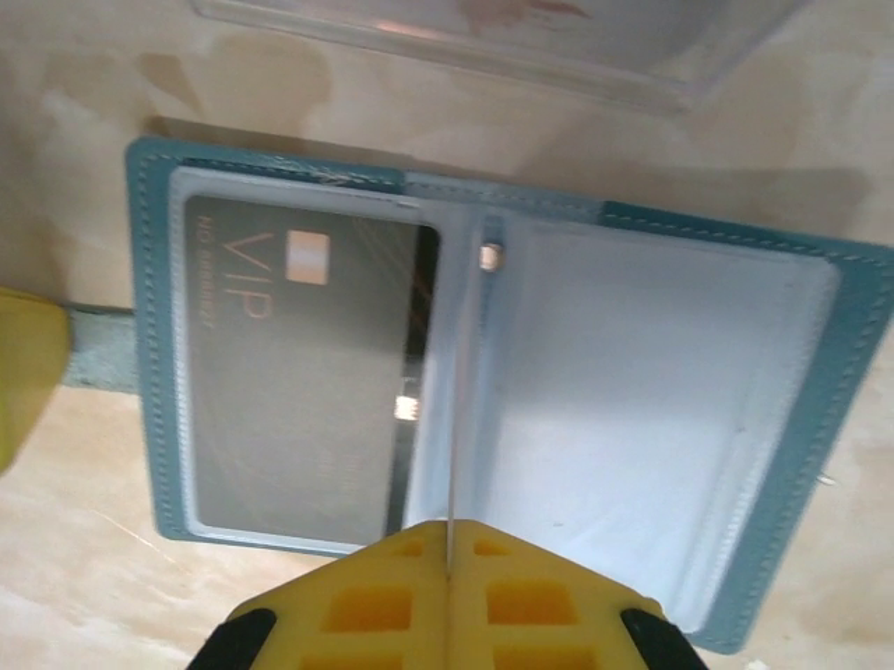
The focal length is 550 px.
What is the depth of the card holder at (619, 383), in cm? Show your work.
Real size: about 16.6 cm
Opposite edges: (140, 339), (826, 453)
Size in the image = sqrt((826 - 140)^2 + (453 - 339)^2) = 695 px
Depth = focal length * real size / size in the image = 550 * 16.6 / 695 = 13.1 cm
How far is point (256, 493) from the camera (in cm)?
13.7
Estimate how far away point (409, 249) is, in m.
0.116
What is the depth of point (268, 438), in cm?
13.1
